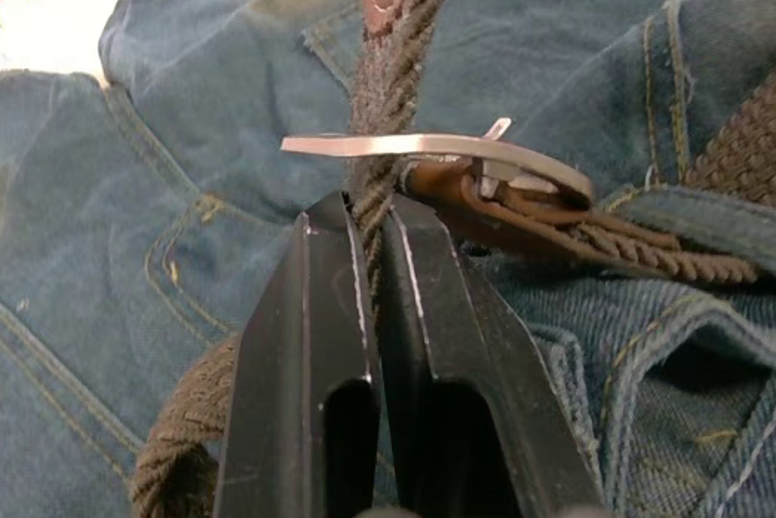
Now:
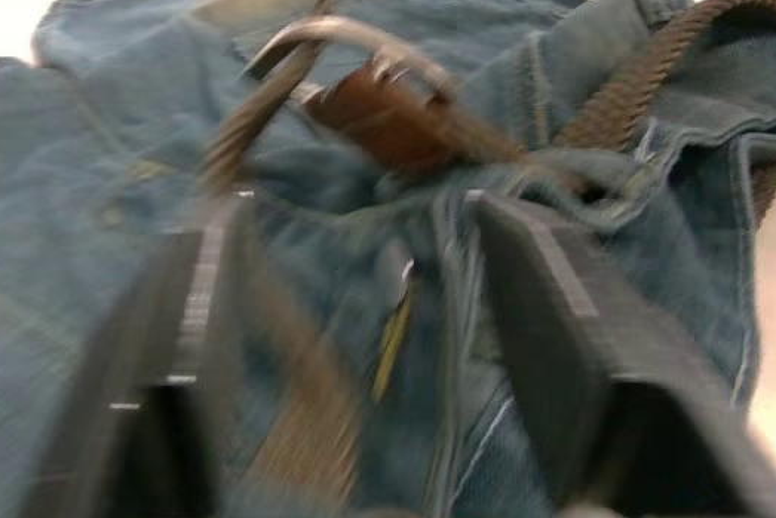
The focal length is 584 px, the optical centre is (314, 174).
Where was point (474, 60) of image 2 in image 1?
[590, 35]
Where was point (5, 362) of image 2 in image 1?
[65, 458]
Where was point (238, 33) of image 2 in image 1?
[306, 23]
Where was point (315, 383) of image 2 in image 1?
out of view
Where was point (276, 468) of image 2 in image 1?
out of view
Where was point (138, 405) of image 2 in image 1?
on the gripper
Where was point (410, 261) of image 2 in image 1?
hidden
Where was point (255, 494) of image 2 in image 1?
out of view
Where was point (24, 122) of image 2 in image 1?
[88, 150]
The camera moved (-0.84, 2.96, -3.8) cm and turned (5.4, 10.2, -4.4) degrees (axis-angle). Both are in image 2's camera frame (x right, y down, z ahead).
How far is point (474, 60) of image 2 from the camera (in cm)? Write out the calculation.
Same point in image 1: (590, 35)
Lens distortion: small
Without the rotation = (590, 35) rotated by (-5.4, -10.2, 4.4) degrees = (475, 115)
Disparity in y = 115 − 60 = 55 px
Pixels from centre = 115 − 174 = -59 px
Depth = (focal length × move down − pixels from centre × move ahead) ÷ disparity = (584 × 2.96 − (-59) × (-3.8)) ÷ 55 = (1728.64 − 224.2) ÷ 55 = 1504.44 ÷ 55 = 27.4 cm
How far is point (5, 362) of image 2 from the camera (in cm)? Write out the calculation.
Same point in image 1: (65, 458)
Lens distortion: small
Without the rotation = (65, 458) rotated by (-5.4, -10.2, 4.4) degrees = (-116, 537)
Disparity in y = 537 − 362 = 175 px
Pixels from centre = 537 − 174 = 363 px
Depth = (focal length × move down − pixels from centre × move ahead) ÷ disparity = (584 × 2.96 − 363 × (-3.8)) ÷ 175 = (1728.64 − (-1379.4)) ÷ 175 = 3108.04 ÷ 175 = 17.8 cm
